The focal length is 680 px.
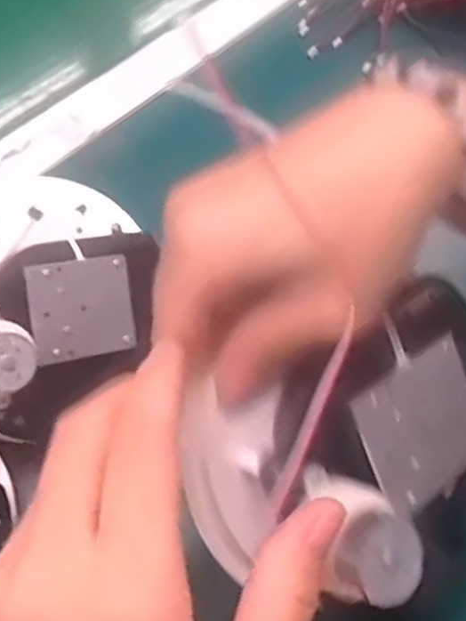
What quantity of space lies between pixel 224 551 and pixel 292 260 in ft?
0.331

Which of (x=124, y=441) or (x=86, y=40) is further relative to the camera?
(x=86, y=40)

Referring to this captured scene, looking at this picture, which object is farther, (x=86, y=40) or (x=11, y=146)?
(x=86, y=40)

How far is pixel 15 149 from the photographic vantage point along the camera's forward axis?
1.411 feet

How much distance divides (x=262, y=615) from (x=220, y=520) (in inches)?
2.32

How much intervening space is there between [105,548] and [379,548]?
8.4 cm

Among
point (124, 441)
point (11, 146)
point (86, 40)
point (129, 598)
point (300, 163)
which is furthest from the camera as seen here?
point (86, 40)

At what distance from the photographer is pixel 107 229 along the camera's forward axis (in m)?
0.337

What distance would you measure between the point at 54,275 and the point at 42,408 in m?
0.065

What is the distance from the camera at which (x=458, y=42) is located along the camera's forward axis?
0.490 metres

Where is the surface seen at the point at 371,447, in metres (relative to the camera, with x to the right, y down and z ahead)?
(0.043, 0.042, 0.219)

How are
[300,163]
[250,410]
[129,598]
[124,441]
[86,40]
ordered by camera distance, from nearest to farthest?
[129,598] → [124,441] → [300,163] → [250,410] → [86,40]

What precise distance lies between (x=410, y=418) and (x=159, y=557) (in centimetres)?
10.5

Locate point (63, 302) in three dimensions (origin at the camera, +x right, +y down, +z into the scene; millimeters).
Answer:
(-77, -3, 302)

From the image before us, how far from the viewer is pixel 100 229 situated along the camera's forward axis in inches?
13.24

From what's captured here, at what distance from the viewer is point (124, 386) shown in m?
0.186

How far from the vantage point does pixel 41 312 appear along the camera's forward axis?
0.978 feet

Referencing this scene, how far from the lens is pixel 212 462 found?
22.4cm

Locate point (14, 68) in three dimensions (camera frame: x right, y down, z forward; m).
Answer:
(-0.397, -0.441, 1.179)

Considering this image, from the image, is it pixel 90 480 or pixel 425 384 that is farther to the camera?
pixel 425 384

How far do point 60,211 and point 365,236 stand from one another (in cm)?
19.0

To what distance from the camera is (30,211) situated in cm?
32.0

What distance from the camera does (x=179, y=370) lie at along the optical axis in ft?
0.609
